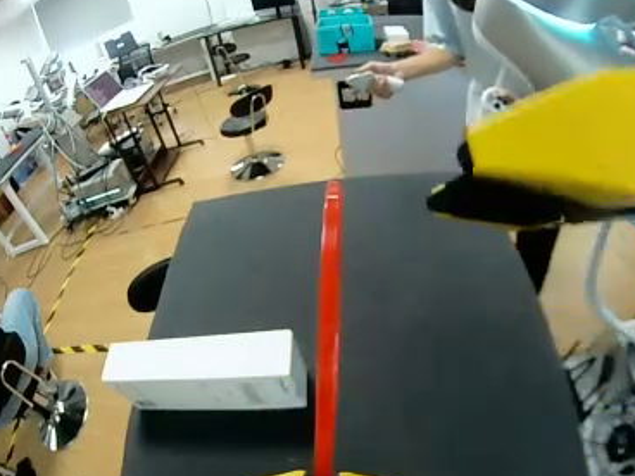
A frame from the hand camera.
**Figure out whether the point at 123,64 or the point at 466,309 is nearer the camera.
A) the point at 123,64
B) the point at 466,309**
B) the point at 466,309

**Along the viewing direction, how far away is the point at 280,30?
A) 103.1 cm
B) 834.4 cm
C) 415.6 cm
D) 207.0 cm**
C) 415.6 cm

**From the camera, how far is the point at 283,442?
A) 43.2 cm
B) 20.9 cm**
A) 43.2 cm

**Depth reading at the point at 271,319?
A) 117.7 cm
B) 58.8 cm**
B) 58.8 cm

